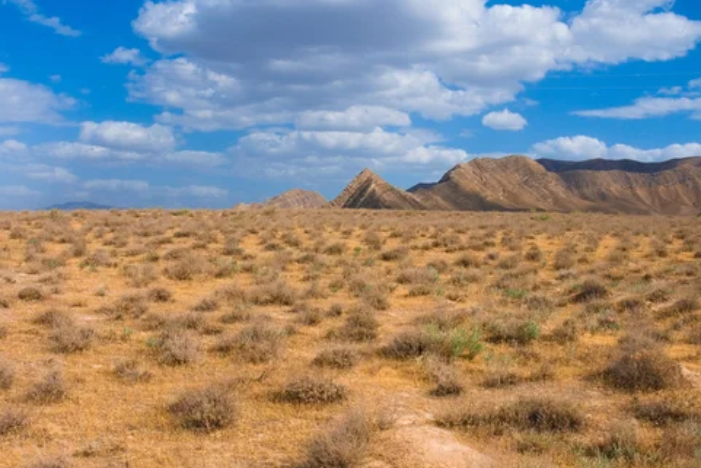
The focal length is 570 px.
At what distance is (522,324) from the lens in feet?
35.1

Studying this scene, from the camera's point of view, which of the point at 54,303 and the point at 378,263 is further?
the point at 378,263

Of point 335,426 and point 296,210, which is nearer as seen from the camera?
point 335,426

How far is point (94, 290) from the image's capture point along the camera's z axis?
46.2 ft

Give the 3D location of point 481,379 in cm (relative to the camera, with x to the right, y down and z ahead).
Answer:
(193, 215, 842)

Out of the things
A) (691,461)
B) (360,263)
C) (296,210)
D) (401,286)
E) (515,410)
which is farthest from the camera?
(296,210)

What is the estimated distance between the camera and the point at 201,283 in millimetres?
15710

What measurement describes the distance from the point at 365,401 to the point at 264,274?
9196 millimetres

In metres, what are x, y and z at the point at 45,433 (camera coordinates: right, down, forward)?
(-3.54, 2.32, 6.46)

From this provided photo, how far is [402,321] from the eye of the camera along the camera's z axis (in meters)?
12.0

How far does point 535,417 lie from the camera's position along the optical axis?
273 inches

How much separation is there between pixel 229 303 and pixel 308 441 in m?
7.15

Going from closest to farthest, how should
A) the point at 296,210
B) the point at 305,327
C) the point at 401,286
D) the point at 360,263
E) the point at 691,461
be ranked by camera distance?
1. the point at 691,461
2. the point at 305,327
3. the point at 401,286
4. the point at 360,263
5. the point at 296,210

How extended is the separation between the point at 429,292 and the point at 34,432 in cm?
1014

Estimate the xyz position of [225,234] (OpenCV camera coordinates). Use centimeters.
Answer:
(-572, 1, 2575)

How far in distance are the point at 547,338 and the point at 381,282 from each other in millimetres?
6011

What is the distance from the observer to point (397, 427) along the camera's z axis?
262 inches

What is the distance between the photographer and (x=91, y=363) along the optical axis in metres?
8.92

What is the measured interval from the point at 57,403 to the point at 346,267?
11.3m

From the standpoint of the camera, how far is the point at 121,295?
44.6ft

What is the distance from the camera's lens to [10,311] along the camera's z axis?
11.8m

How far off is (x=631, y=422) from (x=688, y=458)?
0.86 meters

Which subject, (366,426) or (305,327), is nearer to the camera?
(366,426)
